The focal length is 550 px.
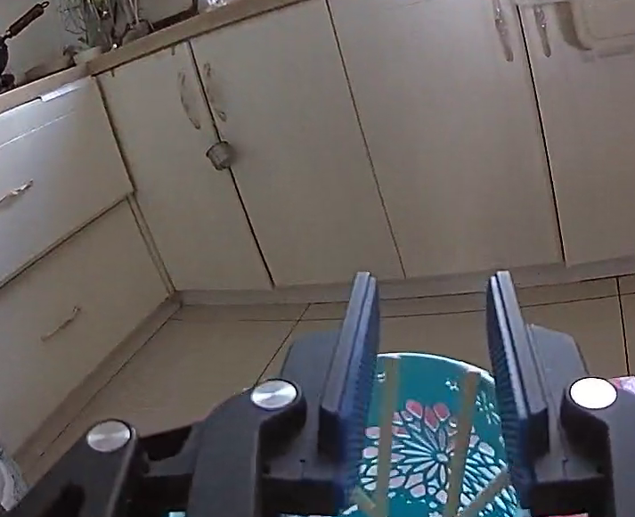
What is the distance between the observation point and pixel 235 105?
122.9 centimetres

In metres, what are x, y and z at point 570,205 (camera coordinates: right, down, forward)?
(0.513, -0.099, 1.030)

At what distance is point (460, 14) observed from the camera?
929 mm

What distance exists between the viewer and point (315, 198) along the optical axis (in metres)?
1.274

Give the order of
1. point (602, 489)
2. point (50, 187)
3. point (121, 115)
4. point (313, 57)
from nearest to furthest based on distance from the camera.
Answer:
point (602, 489)
point (313, 57)
point (50, 187)
point (121, 115)

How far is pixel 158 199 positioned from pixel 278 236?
37.1 centimetres

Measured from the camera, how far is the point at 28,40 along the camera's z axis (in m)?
1.706

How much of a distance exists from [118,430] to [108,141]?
57.70 inches

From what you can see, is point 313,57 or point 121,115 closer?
point 313,57

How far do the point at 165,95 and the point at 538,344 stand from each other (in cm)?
134.1

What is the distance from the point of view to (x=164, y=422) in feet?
4.004

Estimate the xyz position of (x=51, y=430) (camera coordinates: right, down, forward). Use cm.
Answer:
(-68.0, 44.8, 121.9)

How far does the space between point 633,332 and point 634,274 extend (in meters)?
0.194

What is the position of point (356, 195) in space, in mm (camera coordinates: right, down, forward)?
(88, -141, 1228)

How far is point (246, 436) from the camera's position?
7.9cm

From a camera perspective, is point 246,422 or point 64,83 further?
point 64,83

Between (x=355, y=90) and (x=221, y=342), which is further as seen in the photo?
(x=221, y=342)

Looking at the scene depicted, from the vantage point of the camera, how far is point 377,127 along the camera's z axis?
1.119 metres

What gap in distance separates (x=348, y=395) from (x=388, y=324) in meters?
1.211

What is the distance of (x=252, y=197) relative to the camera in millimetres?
1346

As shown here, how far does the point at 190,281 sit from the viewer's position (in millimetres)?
1608

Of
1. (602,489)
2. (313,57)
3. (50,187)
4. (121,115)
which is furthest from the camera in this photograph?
(121,115)

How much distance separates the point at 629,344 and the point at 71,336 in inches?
50.15
